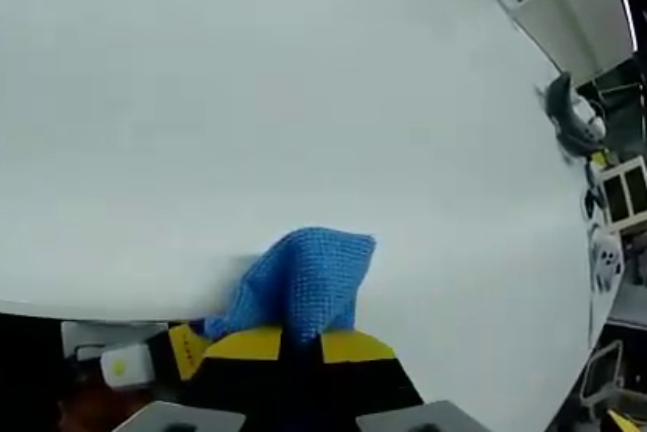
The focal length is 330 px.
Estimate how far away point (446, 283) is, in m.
0.196
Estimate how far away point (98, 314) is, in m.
0.101
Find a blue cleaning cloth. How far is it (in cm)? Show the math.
Location: (303, 284)
Edges: (287, 327), (292, 232)
Size in pixels = √((292 - 287)² + (327 - 232)²) = 95 px
Real size ≈ 3.5 cm
Depth = focal length · real size / size in pixels = 330 · 3.5 / 95 = 12.2 cm
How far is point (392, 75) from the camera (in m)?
0.236
